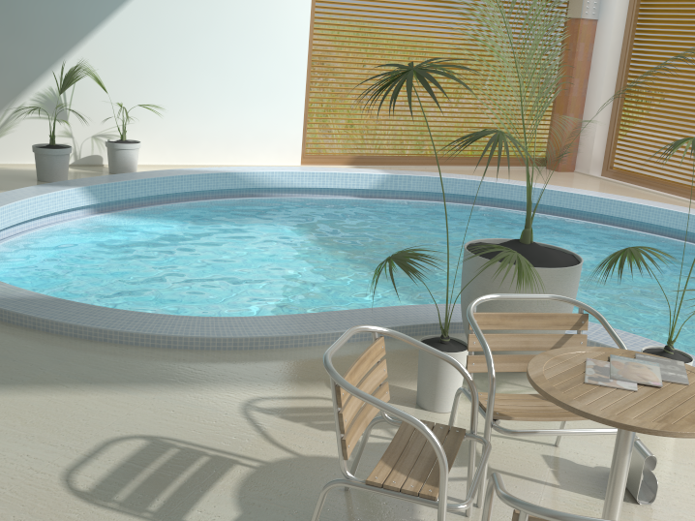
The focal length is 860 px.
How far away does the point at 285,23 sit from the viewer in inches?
428

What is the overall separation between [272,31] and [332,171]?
193 centimetres

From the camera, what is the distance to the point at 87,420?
3.84 metres

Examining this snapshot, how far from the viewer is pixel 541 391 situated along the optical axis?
2.76 m

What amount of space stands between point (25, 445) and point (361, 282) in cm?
407

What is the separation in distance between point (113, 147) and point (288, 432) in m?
6.70

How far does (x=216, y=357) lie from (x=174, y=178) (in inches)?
211

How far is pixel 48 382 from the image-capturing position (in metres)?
4.20

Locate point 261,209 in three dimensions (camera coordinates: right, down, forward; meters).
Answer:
(-0.99, -0.59, 9.88)

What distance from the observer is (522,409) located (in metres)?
3.50

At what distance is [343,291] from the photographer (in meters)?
6.99

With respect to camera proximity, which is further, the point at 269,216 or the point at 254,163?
the point at 254,163

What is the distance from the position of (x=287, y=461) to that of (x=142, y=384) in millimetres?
1023

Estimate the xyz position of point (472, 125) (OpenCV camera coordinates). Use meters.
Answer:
(2.64, -2.85, 18.28)

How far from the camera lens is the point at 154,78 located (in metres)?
10.4

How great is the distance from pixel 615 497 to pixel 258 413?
68.4 inches

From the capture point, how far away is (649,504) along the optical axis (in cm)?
355

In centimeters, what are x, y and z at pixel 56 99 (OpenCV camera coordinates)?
(-341, -189, 995)

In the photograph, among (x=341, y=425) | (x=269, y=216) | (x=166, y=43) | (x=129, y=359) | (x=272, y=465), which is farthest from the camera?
(x=166, y=43)

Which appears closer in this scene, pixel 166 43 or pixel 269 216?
pixel 269 216

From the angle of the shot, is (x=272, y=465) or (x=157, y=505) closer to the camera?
(x=157, y=505)

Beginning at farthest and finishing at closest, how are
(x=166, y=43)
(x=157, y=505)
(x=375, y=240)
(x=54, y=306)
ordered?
(x=166, y=43), (x=375, y=240), (x=54, y=306), (x=157, y=505)

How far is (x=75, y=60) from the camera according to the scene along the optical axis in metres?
9.93
